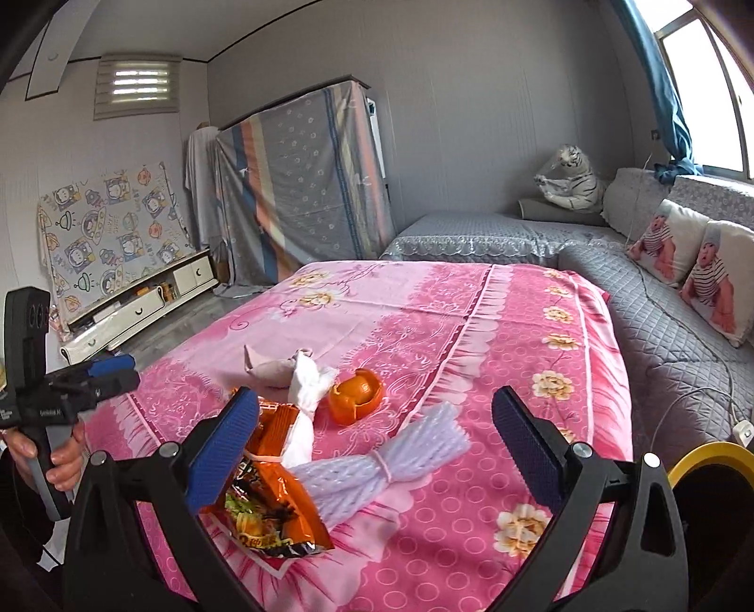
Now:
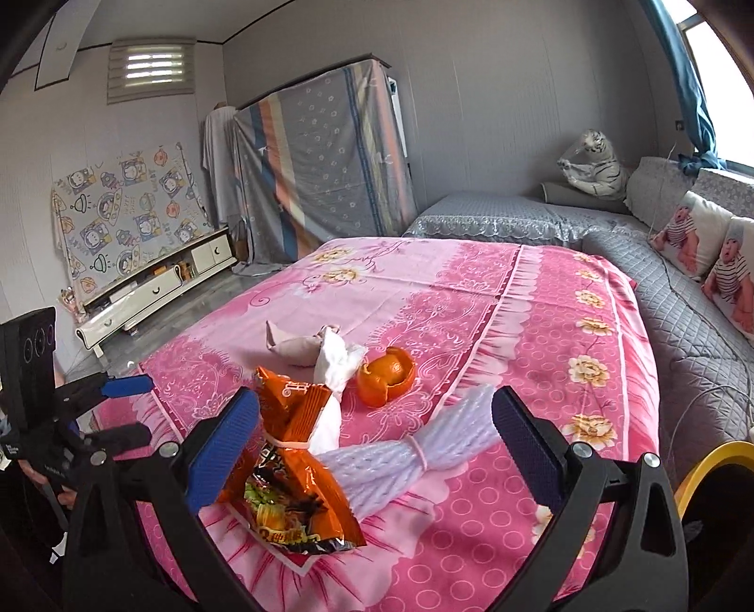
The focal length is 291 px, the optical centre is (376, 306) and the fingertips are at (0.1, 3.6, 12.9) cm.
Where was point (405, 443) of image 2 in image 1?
[369, 457]
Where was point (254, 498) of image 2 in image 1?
[233, 508]
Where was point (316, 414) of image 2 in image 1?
[285, 431]
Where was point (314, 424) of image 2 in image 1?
[285, 440]
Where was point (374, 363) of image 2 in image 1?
[344, 384]
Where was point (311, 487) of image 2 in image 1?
[283, 495]
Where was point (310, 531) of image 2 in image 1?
[283, 536]
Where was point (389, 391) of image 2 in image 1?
[357, 410]
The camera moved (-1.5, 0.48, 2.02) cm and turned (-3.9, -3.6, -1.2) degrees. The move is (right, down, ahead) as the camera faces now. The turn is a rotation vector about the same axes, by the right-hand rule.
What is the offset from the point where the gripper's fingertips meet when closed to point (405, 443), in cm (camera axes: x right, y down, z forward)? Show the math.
Match in image 1: (369, 457)
Lens distortion: too large to triangulate
Estimated depth ≈ 18.8 cm
Right of the camera ≈ 2.0 cm
Down from the camera ≈ 9.7 cm
From the fingertips = (right, down, depth) - fingertips = (2.0, 9.7, 18.8) - (0.1, 3.6, 12.9) = (1.9, 6.1, 5.9) cm
Between the fingers? no
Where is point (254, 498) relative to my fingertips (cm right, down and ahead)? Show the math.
Match in image 1: (233, 508)
Lens distortion: too large to triangulate
Estimated depth ≈ 15.3 cm
Right of the camera ≈ -8.4 cm
Down from the camera ≈ 13.2 cm
From the fingertips = (right, down, depth) - fingertips = (-8.4, 13.2, 15.3) - (0.1, 3.6, 12.9) = (-8.5, 9.6, 2.4) cm
Between the fingers? no
